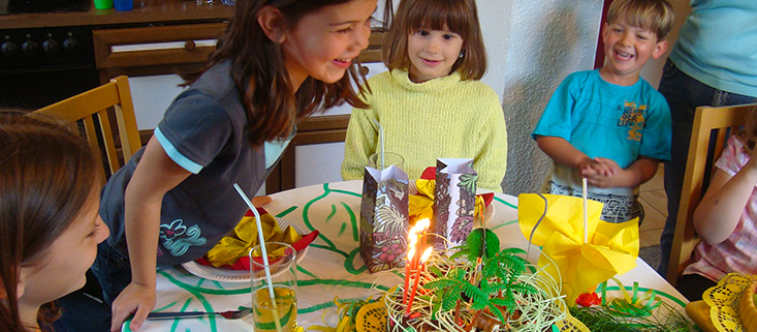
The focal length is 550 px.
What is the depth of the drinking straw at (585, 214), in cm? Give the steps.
Edge pixels: (584, 178), (585, 243)
True span ≈ 10.2 cm
Apparent span = sqrt((585 - 584)^2 + (243 - 178)^2) = 65 px
Depth = focal length * true span / apparent span = 550 * 10.2 / 65 = 86.3 cm
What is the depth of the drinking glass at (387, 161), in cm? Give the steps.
Edge pixels: (367, 161), (405, 160)
True span ≈ 6.7 cm
Apparent span = sqrt((405 - 367)^2 + (161 - 160)^2) = 38 px
Depth = focal length * true span / apparent span = 550 * 6.7 / 38 = 97.0 cm
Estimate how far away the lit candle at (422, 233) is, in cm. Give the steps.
Edge pixels: (424, 218), (422, 248)
True span ≈ 4.1 cm
Apparent span = sqrt((424 - 422)^2 + (248 - 218)^2) = 30 px
Depth = focal length * true span / apparent span = 550 * 4.1 / 30 = 75.2 cm
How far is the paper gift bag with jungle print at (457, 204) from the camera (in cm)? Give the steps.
Edge pixels: (457, 158), (451, 247)
True span ≈ 15.2 cm
Apparent span = sqrt((457 - 451)^2 + (247 - 158)^2) = 89 px
Depth = focal length * true span / apparent span = 550 * 15.2 / 89 = 93.9 cm
